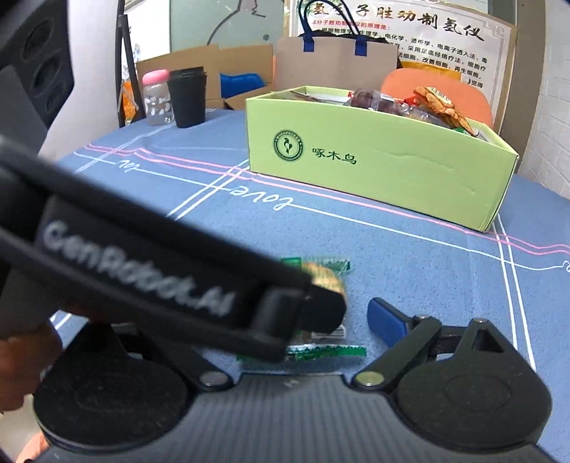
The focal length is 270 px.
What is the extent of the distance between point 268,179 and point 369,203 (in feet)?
0.379

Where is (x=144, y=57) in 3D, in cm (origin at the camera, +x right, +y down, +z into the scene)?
(-107.3, -129.9, 134.4)

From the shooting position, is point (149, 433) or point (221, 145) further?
point (221, 145)

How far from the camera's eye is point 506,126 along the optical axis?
75.2 cm

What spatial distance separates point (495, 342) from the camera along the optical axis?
0.066 m

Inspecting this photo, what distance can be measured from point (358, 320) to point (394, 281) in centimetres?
4.4

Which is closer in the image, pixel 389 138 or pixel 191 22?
pixel 389 138

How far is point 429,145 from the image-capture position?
0.674 feet

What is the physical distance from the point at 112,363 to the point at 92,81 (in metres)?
0.923

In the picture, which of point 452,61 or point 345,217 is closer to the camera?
point 345,217

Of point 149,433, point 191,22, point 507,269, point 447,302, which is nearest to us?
point 149,433

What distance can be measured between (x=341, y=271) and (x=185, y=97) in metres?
0.472

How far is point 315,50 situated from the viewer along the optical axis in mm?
734

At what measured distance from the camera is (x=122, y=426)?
0.033 metres

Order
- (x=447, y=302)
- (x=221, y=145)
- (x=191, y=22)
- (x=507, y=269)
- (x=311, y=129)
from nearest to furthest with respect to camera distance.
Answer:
(x=447, y=302) < (x=507, y=269) < (x=311, y=129) < (x=221, y=145) < (x=191, y=22)

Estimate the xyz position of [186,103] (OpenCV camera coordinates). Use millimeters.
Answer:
(-217, -271, 453)

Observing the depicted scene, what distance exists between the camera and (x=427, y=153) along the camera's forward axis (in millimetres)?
211

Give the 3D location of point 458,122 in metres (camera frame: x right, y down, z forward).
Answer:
(0.179, -0.126, 0.230)

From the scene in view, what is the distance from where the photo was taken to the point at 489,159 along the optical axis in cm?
18.3

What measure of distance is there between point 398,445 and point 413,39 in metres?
1.164

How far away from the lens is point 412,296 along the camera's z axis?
0.167 metres

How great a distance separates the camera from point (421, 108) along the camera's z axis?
0.247 meters

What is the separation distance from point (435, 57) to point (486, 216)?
0.932 meters
